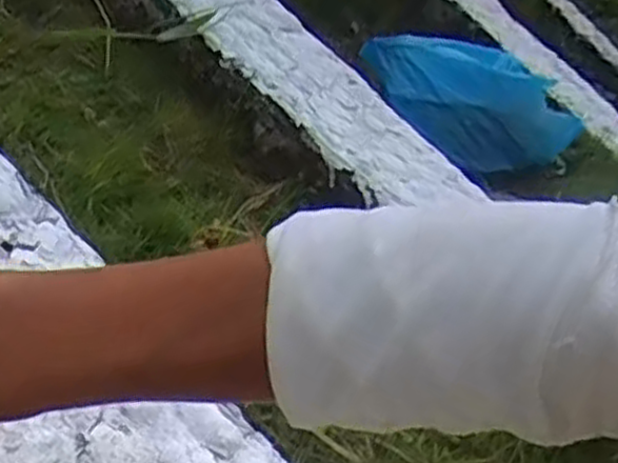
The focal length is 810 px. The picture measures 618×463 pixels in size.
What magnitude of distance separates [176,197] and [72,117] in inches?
4.00

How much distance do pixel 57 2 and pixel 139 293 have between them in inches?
22.34

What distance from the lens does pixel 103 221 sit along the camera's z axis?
57.1 cm

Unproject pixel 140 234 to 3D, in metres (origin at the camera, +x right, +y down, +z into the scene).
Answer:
(-0.120, 0.002, 0.580)

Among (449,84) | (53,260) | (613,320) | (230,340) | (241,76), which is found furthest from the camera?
(449,84)

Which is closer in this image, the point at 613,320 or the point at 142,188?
the point at 613,320

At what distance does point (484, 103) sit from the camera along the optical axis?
1.01 m

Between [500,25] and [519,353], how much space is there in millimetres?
1065

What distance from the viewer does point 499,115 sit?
1.03 m

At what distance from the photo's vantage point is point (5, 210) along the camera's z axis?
18.88 inches

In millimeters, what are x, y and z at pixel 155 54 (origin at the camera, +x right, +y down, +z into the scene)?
(-141, -162, 742)

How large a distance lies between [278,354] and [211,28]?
1.748ft

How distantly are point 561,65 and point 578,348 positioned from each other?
116.0cm

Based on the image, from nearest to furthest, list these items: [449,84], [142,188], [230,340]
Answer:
[230,340], [142,188], [449,84]

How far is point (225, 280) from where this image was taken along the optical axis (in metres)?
0.25

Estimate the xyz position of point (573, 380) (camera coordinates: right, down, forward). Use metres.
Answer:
(0.076, 0.043, 0.234)

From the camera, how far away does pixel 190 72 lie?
2.436 feet

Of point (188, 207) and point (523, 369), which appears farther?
point (188, 207)

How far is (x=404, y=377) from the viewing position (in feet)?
0.81

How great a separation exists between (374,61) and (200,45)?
35.1 cm

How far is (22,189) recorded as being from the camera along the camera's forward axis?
49.9cm

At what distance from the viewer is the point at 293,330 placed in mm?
248

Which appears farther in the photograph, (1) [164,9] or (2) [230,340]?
(1) [164,9]
